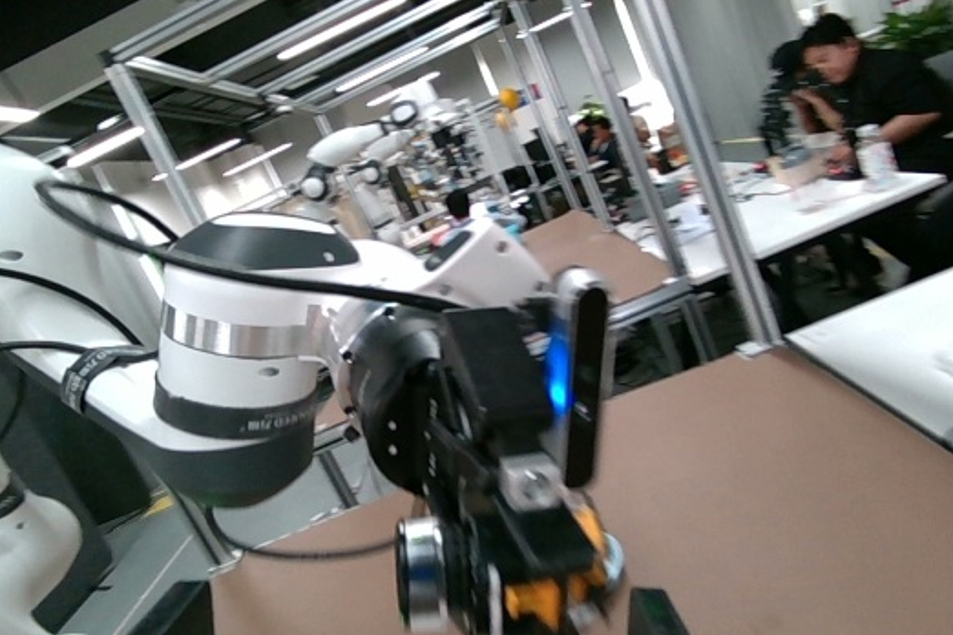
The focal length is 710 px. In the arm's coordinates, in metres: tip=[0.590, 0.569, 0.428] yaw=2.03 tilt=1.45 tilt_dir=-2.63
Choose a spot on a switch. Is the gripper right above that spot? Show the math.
Switch: pixel (552, 593)
Going straight down, the gripper lands: below the picture
Gap right in the picture: about 0.010 m
Gap up in the picture: about 0.104 m
Picture right, in the arm's axes = (cos(yaw), sin(yaw)) = (cos(2.03), sin(2.03)) = (-0.443, 0.896)
Picture up, in the arm's axes = (-sin(yaw), cos(yaw)) = (-0.896, -0.443)
Move = gap right * picture right + gap up * picture up = 0.010 * (-0.443, 0.896) + 0.104 * (-0.896, -0.443) = (-0.098, -0.037) m
New position = tip + move = (0.590, 0.569) + (-0.098, -0.037) = (0.492, 0.532) m
Length of the move = sqrt((-0.098)^2 + (-0.037)^2) = 0.105 m
Lined up (within 0.02 m)? 0.105 >= 0.02, so no
